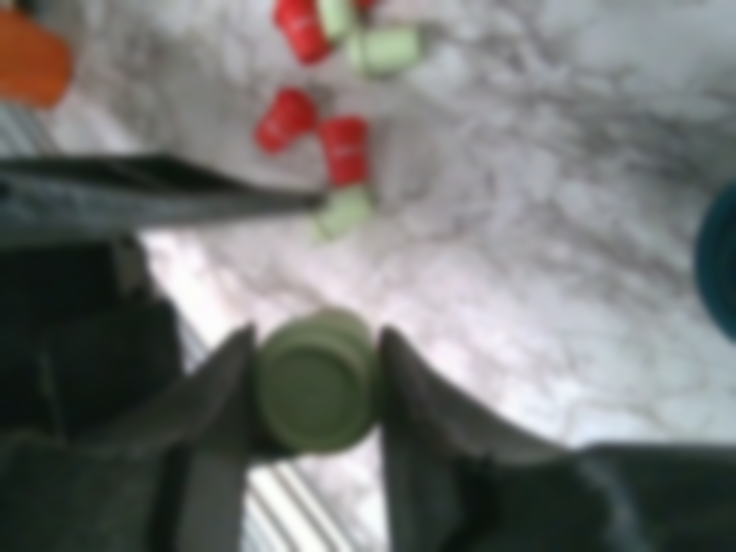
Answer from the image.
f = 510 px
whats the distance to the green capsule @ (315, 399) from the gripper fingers approx. 0.026 m
